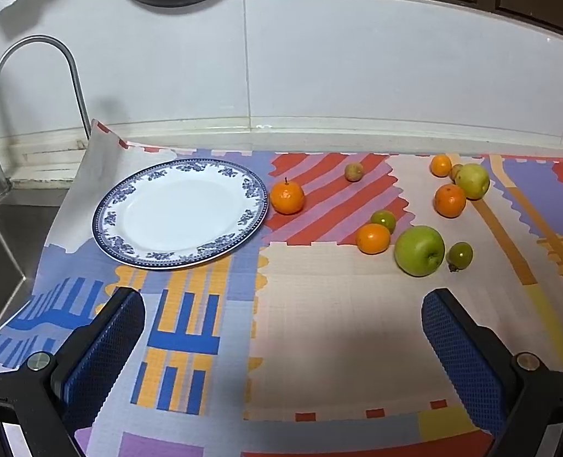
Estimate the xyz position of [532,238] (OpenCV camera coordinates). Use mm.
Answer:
(321, 22, 346)

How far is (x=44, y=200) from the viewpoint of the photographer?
462 millimetres

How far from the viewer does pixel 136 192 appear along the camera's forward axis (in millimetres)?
429

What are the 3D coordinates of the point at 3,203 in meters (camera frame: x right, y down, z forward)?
(-0.508, -0.030, 0.459)

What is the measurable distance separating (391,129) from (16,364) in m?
0.57

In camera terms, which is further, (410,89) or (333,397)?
(410,89)

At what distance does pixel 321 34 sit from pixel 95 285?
41.7 cm

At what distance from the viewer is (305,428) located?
208mm

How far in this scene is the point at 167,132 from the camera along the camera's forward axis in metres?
0.49

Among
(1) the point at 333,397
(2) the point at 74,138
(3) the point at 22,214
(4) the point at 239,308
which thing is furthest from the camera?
(2) the point at 74,138

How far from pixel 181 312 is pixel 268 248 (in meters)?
0.12

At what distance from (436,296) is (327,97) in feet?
1.38

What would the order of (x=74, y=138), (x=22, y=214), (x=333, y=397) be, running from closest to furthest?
(x=333, y=397), (x=22, y=214), (x=74, y=138)

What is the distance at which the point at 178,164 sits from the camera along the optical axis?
476 mm

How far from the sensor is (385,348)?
0.26m

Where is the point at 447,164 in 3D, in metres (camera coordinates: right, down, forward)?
(0.244, -0.090, 0.446)

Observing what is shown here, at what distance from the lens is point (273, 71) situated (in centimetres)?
43.8

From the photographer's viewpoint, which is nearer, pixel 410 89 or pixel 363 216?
pixel 363 216

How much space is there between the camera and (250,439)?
20.3cm

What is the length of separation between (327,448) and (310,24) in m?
0.47

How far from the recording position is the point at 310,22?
0.39m

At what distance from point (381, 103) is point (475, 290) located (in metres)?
0.30

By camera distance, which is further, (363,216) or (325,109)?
(325,109)
